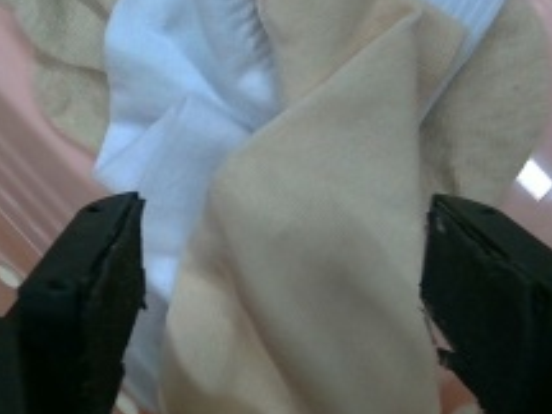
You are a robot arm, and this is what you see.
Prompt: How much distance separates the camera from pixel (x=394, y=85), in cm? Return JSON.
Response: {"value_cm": 12.4}

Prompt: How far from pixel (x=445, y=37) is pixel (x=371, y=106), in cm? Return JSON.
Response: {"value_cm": 2.8}

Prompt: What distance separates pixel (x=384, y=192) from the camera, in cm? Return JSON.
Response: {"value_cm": 12.7}

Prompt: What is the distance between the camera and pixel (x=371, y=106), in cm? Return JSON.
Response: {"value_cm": 12.4}

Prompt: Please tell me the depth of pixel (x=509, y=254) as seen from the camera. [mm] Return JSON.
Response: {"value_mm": 79}

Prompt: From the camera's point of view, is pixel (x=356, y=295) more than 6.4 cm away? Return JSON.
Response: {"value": true}

